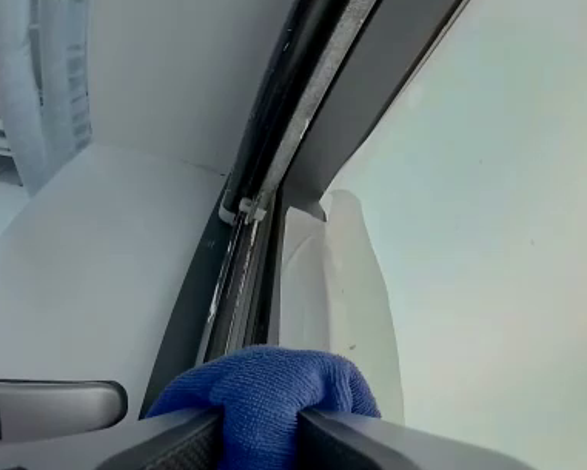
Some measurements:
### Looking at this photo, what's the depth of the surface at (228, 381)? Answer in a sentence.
The surface at (228, 381) has a depth from the camera of 8.3 centimetres.

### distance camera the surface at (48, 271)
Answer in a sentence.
The surface at (48, 271) lies at roughly 15.8 centimetres from the camera.

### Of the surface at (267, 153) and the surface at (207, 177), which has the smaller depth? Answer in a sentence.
Out of the surface at (267, 153) and the surface at (207, 177), closest to the camera is the surface at (267, 153).

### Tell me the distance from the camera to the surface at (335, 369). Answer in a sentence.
The distance from the camera to the surface at (335, 369) is 9.2 centimetres.

